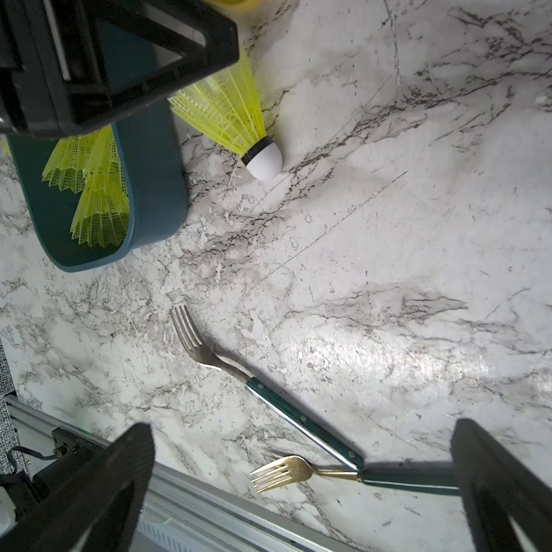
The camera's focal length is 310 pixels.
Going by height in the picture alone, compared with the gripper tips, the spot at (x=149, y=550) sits lower.
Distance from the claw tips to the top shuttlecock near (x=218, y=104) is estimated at 7.1 inches.
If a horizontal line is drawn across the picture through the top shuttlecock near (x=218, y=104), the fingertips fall below it.
